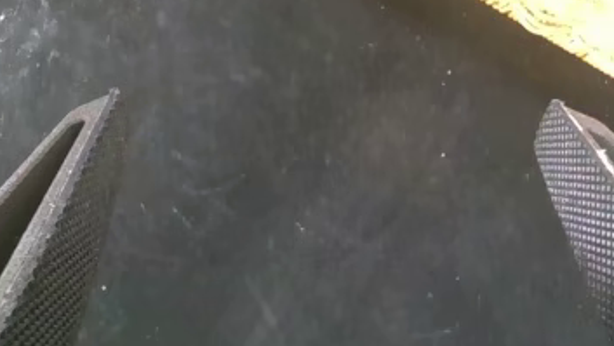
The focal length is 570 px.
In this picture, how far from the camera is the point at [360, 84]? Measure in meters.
It's 0.28 meters away.
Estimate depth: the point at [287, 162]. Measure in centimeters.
28 centimeters or so.
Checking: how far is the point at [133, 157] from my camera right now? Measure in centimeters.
Around 29 centimeters.
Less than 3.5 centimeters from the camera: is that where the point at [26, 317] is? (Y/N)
N
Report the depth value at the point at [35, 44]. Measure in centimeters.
30 centimeters, roughly.
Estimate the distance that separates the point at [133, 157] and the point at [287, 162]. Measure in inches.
Close to 3 inches.
